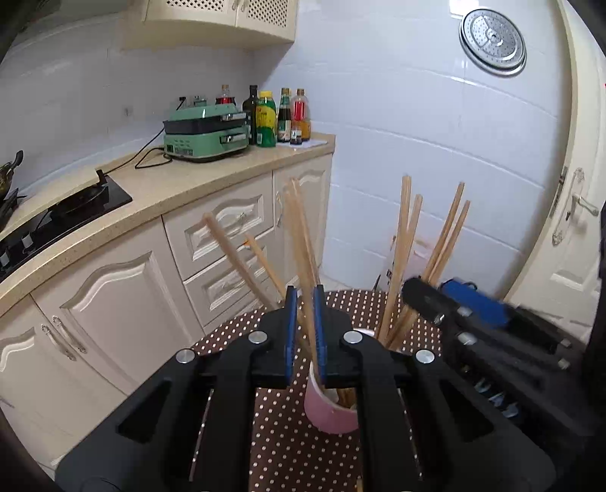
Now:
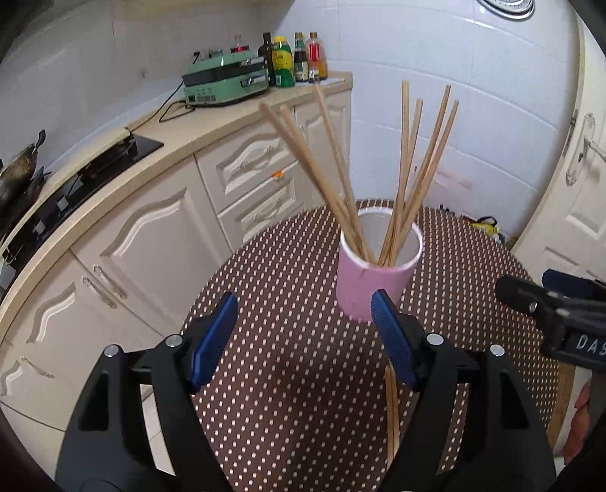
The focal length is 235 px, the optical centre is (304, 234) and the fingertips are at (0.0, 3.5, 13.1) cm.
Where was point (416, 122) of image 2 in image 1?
[415, 215]
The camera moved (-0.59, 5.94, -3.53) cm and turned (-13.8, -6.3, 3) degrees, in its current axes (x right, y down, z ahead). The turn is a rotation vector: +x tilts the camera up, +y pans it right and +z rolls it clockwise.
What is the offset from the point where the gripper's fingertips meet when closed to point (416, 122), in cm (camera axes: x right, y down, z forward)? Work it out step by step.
Match in image 1: (415, 215)
Lens distortion: too large to triangulate
Depth ≈ 20.5 cm
Right of the camera ≈ 11.8 cm
Down from the camera ≈ -11.9 cm
From the fingertips = (right, down, depth) - fingertips = (11.8, -11.9, 20.5) - (0.0, 3.5, 13.1) = (11.8, -15.4, 7.4) cm
If I closed now, would that point be between the fingertips? no
